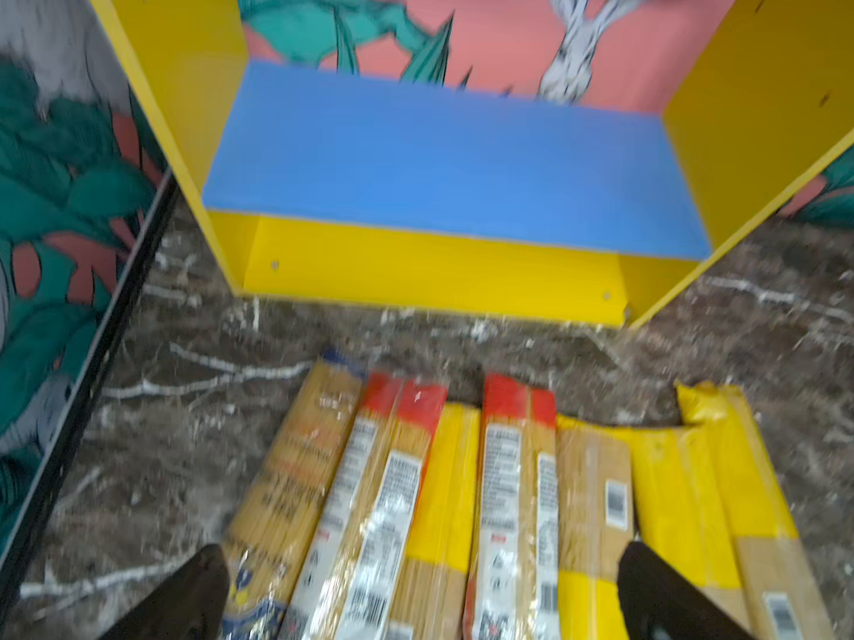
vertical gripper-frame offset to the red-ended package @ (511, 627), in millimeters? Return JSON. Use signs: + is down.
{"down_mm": 260}
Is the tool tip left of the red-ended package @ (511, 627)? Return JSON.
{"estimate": true}
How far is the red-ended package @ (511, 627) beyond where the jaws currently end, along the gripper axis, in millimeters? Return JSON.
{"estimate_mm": 129}
